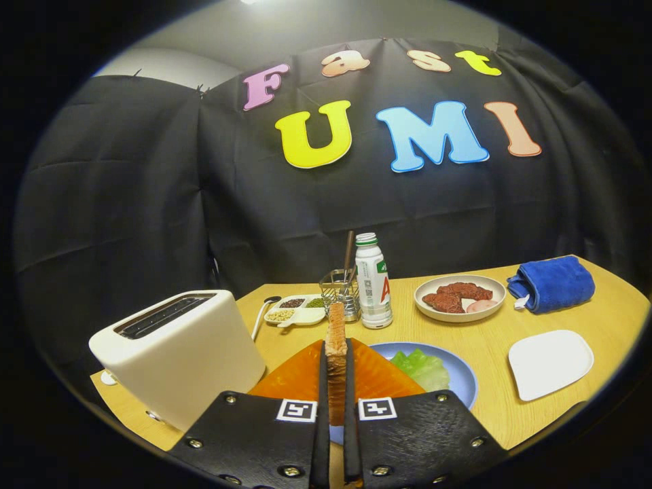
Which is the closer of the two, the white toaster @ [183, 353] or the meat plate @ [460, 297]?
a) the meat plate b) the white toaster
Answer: b
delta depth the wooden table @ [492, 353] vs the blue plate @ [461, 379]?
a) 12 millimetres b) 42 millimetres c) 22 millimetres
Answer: b
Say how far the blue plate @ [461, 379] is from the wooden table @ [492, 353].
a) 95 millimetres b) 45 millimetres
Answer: a
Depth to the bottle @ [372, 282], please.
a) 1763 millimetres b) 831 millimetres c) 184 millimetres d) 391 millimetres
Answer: d
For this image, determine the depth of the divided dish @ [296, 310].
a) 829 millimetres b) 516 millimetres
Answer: b
